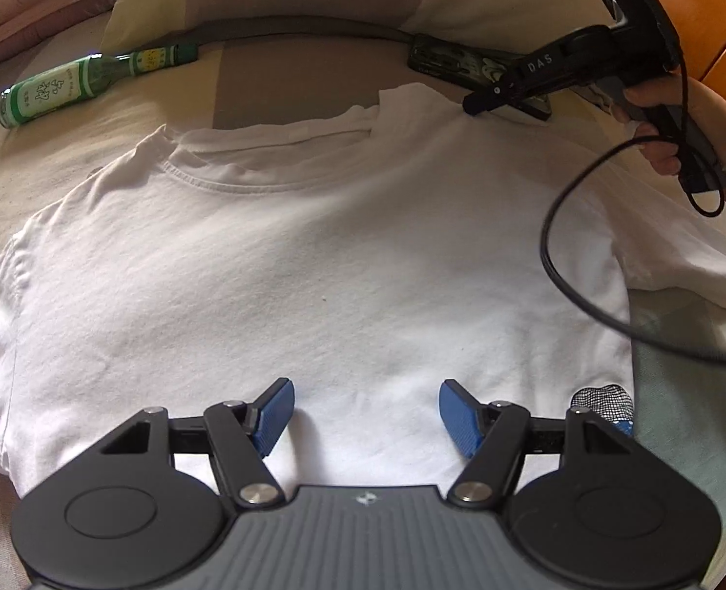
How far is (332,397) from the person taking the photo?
0.554ft

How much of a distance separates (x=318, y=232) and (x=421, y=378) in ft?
0.326

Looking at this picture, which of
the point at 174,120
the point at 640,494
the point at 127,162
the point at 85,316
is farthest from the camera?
the point at 174,120

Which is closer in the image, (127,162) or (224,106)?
(127,162)

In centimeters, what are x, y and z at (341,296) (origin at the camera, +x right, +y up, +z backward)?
(-1.2, -0.1, -19.2)

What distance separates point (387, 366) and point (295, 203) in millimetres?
112

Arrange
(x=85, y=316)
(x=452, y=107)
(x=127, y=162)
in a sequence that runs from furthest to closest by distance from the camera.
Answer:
1. (x=452, y=107)
2. (x=127, y=162)
3. (x=85, y=316)

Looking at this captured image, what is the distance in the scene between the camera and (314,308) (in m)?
0.187

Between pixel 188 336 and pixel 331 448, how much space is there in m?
0.091

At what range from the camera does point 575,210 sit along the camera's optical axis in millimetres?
256

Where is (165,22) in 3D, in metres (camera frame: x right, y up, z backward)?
(-0.203, 0.281, -0.253)

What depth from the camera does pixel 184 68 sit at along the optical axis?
0.273 m

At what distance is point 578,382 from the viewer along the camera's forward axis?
0.189 metres

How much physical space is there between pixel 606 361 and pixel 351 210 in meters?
0.193

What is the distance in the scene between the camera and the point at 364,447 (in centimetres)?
16.0

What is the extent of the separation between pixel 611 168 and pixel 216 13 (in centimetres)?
43.7

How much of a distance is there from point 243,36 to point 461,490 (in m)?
0.420

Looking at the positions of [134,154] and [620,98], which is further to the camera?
[134,154]

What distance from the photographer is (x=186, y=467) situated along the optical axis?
5.51 inches

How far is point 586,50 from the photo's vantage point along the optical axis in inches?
5.79

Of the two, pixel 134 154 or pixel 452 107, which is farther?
pixel 452 107

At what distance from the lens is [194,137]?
234 mm

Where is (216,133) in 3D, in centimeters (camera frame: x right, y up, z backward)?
(-10.9, 12.0, -23.6)
